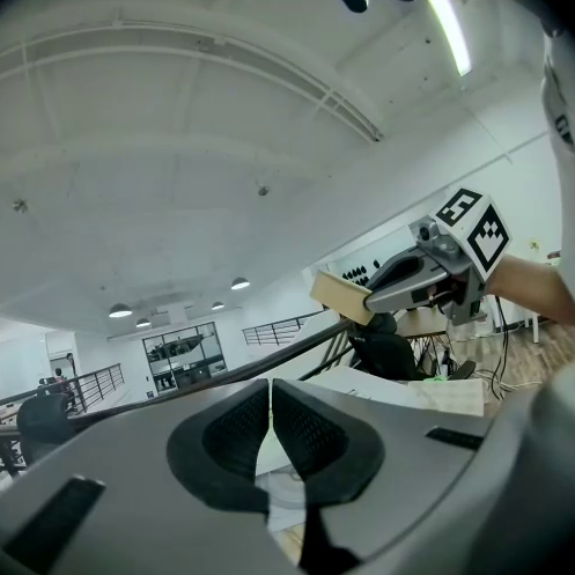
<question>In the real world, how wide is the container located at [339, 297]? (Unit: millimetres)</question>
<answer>47mm</answer>
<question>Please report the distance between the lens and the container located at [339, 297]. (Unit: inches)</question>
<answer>9.2in</answer>
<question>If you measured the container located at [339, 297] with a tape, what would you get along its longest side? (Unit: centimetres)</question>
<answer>8.9cm</answer>
